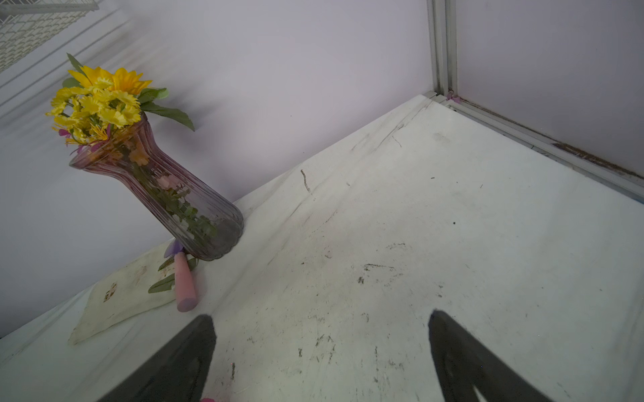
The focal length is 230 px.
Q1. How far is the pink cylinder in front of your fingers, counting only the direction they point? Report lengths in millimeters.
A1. approximately 189mm

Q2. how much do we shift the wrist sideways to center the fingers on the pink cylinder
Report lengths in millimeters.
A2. 201mm left

